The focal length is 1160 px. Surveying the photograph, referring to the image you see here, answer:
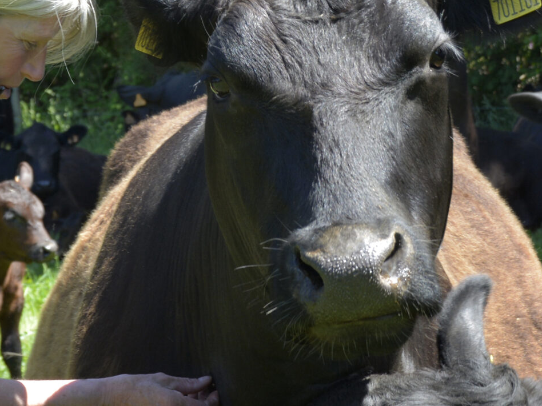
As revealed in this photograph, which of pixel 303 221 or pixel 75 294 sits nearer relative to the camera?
pixel 303 221

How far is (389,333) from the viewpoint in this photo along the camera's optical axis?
2071mm

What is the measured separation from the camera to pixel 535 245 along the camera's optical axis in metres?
10.6

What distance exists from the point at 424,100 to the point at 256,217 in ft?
1.37

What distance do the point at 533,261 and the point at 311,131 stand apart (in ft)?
9.00

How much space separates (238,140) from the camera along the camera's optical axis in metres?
2.38

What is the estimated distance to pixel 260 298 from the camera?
7.97ft

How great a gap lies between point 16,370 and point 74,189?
6.01 metres

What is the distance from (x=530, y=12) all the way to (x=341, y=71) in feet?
2.51

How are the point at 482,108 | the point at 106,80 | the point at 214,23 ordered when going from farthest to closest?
the point at 106,80, the point at 482,108, the point at 214,23

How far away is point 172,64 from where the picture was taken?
2.89 metres

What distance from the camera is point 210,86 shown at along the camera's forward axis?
8.17 ft

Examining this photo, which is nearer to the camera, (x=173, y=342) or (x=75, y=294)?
(x=173, y=342)

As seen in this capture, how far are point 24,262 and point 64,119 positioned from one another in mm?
12251

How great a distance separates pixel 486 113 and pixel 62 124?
25.6ft

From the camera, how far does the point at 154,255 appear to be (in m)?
3.08

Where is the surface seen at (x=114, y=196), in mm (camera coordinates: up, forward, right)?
(22, 4432, -595)

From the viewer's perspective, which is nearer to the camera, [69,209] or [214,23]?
[214,23]

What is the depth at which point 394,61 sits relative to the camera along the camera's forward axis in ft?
7.56

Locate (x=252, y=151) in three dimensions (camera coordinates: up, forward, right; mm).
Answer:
(103, 2330, -37)

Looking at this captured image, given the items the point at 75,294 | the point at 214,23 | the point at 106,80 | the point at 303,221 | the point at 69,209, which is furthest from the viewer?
the point at 106,80

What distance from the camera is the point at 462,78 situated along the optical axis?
2870mm

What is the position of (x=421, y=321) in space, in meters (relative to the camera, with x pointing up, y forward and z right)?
(-0.27, 2.66, 0.35)
